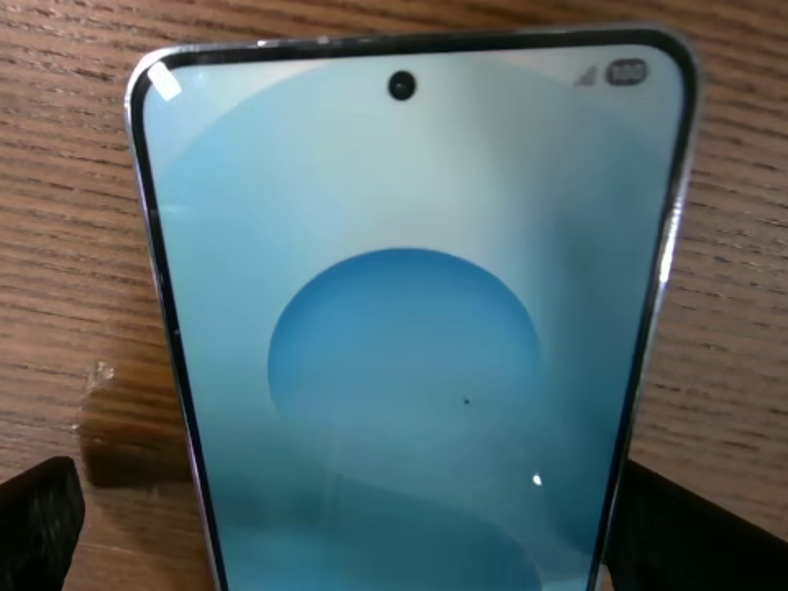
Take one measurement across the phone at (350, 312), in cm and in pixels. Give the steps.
Real size ≈ 7.2 cm
Endpoints: (164, 317), (658, 306)
Size in the image = √((658 − 164)² + (317 − 306)²) = 494 px
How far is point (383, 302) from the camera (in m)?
0.075
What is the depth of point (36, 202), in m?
0.082
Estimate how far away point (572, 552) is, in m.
0.090
